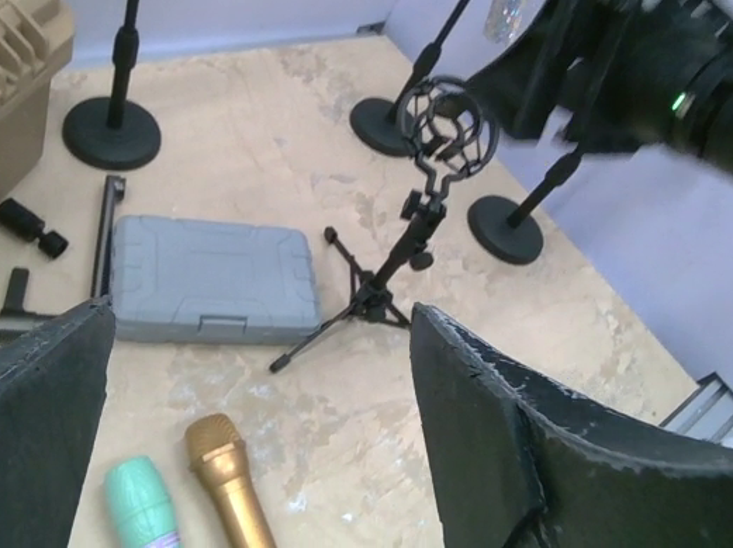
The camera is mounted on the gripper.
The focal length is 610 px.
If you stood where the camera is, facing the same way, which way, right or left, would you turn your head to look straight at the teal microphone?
left
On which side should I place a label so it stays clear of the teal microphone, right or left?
right
